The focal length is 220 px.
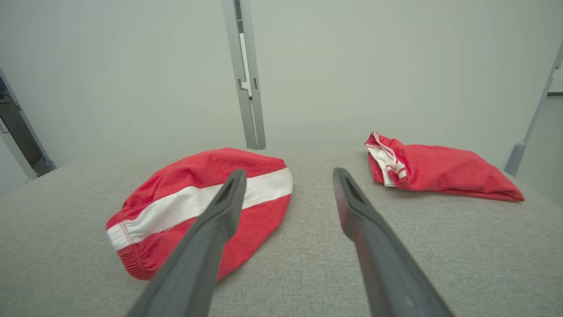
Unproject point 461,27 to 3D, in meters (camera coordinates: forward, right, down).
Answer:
(0.622, 0.538, -0.388)

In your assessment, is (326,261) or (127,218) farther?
(326,261)

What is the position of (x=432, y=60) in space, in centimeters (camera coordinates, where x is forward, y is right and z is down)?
(67.1, 47.8, -30.4)

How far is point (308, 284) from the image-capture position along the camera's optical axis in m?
0.218

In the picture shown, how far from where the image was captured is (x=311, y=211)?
305 millimetres

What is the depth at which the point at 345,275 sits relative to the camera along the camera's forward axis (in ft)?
0.733

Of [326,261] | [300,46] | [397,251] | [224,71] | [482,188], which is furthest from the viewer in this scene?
[224,71]

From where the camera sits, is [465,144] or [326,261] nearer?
[326,261]

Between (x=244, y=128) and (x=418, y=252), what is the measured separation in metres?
0.696

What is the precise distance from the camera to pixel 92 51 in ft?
2.456

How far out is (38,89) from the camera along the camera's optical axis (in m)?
0.829

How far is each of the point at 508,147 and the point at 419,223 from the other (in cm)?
83.3

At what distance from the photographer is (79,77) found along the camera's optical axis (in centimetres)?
79.5

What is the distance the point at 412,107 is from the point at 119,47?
40.79 inches

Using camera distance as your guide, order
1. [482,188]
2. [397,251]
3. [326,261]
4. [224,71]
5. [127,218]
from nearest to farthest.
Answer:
1. [397,251]
2. [127,218]
3. [326,261]
4. [482,188]
5. [224,71]

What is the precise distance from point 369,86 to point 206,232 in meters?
0.772

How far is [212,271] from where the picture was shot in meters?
0.070

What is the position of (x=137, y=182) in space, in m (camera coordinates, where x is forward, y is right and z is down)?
(0.415, -0.276, 0.049)

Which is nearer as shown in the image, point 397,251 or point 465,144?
point 397,251

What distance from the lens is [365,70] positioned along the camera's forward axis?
0.702m

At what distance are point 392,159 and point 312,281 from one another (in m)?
0.244

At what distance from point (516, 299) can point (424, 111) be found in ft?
2.246

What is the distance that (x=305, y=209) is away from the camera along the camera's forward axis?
30.9 cm
